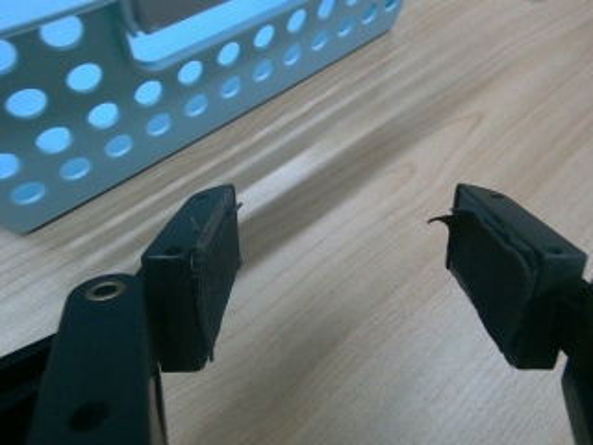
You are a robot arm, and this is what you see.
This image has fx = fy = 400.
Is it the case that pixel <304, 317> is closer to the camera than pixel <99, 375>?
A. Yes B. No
B
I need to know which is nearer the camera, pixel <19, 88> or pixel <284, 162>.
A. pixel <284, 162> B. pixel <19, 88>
B
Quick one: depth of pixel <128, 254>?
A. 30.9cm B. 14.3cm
B
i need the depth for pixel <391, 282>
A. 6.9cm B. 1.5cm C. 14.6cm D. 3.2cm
C
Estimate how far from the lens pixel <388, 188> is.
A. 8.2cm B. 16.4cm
B
